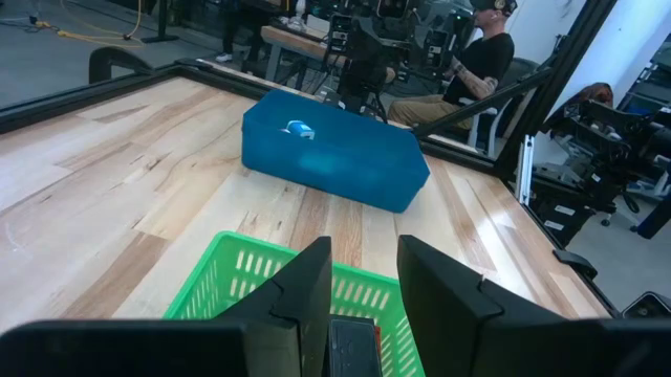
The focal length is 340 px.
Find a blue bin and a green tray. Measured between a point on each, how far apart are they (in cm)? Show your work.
Blue bin: pixel (362, 162), depth ≈ 44.6 cm
Green tray: pixel (241, 261), depth ≈ 25.6 cm
Difference in the image plane ≈ 13.8 cm
Depth difference = 44.6 − 25.6 = 19.0 cm
Distance = √(difference in the image plane² + depth difference²) = √(13.8² + 19.0²) = 23.5 cm
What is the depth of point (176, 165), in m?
0.42
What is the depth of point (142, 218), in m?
0.32
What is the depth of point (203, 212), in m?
0.36
